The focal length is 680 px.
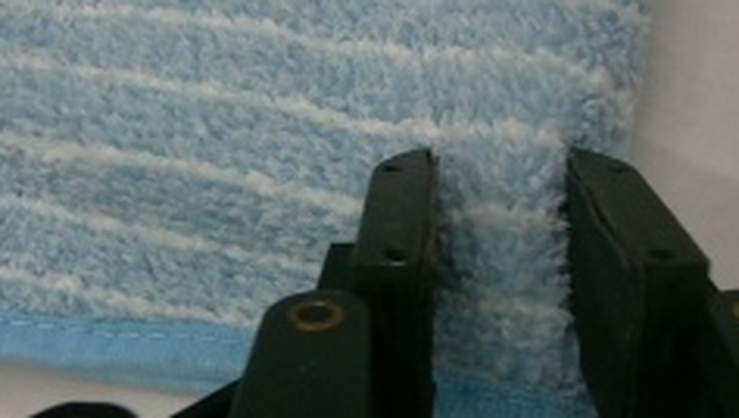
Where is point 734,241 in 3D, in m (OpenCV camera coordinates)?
(0.060, 0.005, 0.106)

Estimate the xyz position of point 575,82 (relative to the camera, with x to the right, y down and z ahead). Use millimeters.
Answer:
(32, -19, 101)

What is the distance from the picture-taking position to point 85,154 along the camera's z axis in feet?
0.46

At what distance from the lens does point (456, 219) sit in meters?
0.10

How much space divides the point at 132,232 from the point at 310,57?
4.6 centimetres

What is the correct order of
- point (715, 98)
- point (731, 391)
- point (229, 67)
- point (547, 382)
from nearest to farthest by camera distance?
1. point (731, 391)
2. point (547, 382)
3. point (715, 98)
4. point (229, 67)

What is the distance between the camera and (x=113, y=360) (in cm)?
11.3

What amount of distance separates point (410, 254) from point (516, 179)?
2.9 centimetres

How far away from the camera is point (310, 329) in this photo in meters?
0.07

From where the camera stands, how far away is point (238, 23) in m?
0.14

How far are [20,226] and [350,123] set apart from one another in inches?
2.65

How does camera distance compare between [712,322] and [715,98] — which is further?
[715,98]

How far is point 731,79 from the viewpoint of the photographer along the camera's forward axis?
115 millimetres

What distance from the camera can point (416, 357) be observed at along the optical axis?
0.07 meters

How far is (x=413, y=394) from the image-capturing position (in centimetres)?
7.7

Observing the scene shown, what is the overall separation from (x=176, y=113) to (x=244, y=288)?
42 millimetres

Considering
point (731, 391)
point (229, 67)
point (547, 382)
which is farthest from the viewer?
point (229, 67)

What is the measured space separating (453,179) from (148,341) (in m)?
0.06

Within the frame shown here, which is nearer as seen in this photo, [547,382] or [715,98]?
[547,382]

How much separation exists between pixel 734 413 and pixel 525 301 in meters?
0.04

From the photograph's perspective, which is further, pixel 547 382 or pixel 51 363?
pixel 51 363

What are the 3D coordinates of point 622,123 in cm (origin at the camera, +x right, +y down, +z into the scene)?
(3.9, -1.3, 9.9)

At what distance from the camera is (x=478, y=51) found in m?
0.11
